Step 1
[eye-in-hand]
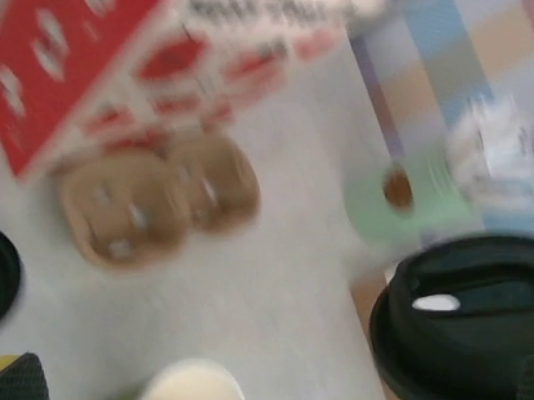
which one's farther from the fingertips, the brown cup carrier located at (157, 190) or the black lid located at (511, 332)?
the brown cup carrier
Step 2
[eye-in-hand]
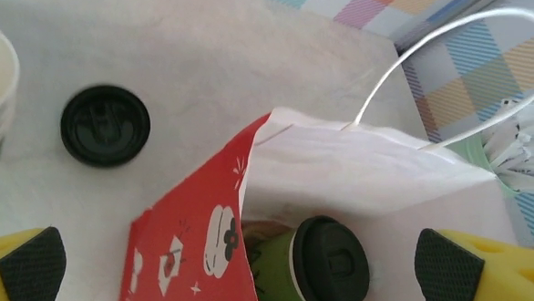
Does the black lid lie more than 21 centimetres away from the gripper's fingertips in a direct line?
yes
